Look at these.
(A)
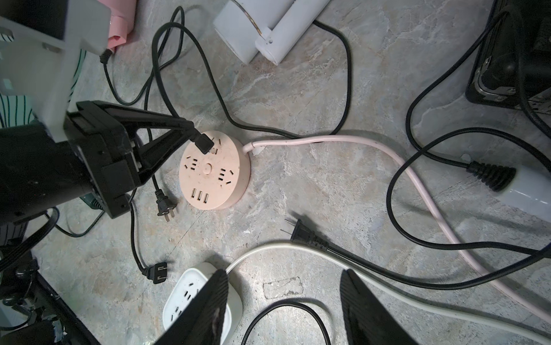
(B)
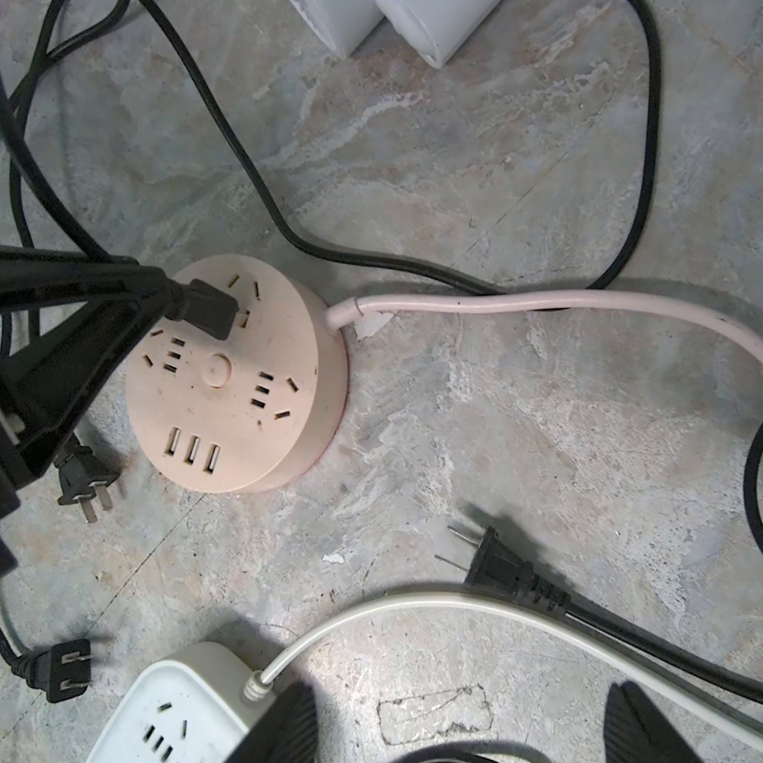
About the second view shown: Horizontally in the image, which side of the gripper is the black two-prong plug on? Left.
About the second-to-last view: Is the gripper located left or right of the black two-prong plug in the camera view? Right.
